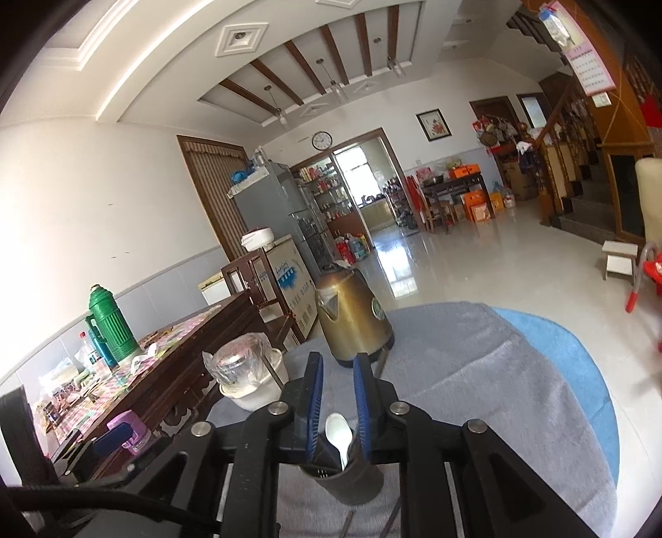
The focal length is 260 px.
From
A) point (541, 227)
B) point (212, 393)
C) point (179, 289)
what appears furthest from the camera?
point (541, 227)

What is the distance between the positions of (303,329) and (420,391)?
188.1 centimetres

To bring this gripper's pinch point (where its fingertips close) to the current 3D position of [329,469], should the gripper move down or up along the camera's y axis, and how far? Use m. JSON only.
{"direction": "down", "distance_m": 0.175}

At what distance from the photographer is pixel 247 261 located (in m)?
1.686

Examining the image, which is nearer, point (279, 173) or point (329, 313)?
point (329, 313)

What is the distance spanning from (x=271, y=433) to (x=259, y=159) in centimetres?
323.4

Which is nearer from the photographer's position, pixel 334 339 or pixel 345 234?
pixel 334 339

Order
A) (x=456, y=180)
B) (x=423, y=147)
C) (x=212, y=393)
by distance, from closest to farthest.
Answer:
(x=212, y=393) < (x=456, y=180) < (x=423, y=147)

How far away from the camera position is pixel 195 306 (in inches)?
75.60

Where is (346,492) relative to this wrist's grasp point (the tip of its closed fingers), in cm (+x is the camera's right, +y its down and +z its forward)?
(1.3, 20.9, 11.0)

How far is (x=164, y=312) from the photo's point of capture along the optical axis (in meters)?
1.599

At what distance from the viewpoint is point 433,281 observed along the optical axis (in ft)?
7.475

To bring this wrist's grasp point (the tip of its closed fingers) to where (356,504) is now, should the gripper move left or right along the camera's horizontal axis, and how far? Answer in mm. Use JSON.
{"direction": "right", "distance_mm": 27}

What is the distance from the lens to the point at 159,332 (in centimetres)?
108.1

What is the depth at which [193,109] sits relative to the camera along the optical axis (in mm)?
1940

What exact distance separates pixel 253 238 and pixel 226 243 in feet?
1.561

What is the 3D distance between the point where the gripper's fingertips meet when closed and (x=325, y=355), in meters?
0.576

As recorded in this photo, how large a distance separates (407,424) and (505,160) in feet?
16.885

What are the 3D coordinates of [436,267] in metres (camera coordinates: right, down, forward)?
(1.084, -0.262, 2.562)

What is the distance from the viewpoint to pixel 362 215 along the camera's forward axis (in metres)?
4.762

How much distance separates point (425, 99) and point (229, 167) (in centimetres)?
356.5

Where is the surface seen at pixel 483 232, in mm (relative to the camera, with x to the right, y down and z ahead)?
(1949, -776, 2855)

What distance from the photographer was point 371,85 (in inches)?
124.65

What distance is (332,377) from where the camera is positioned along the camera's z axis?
57.4 cm

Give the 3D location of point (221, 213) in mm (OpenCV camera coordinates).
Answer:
(-1318, -912, 2636)

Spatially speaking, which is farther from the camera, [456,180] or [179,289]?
[456,180]

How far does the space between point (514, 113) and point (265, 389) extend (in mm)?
5618
